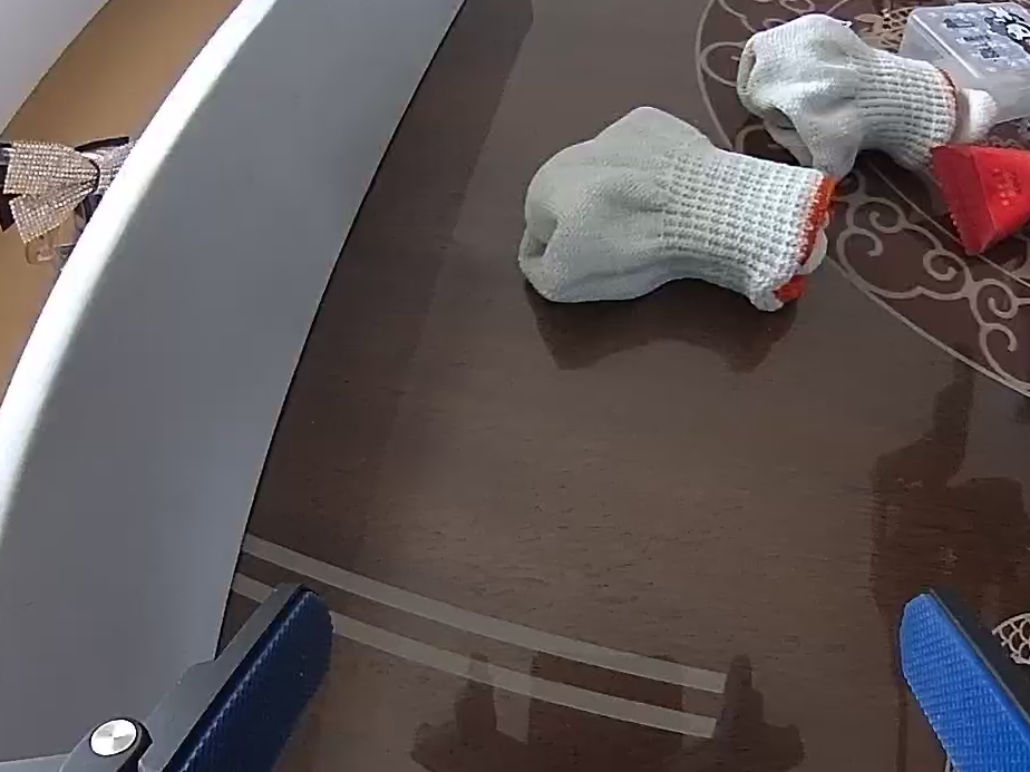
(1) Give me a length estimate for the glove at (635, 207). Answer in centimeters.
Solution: Estimated 9.5 cm.
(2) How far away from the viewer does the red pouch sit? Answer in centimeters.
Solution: Roughly 23.2 cm.
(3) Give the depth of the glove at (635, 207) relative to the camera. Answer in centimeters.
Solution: Maybe 20.2 cm.
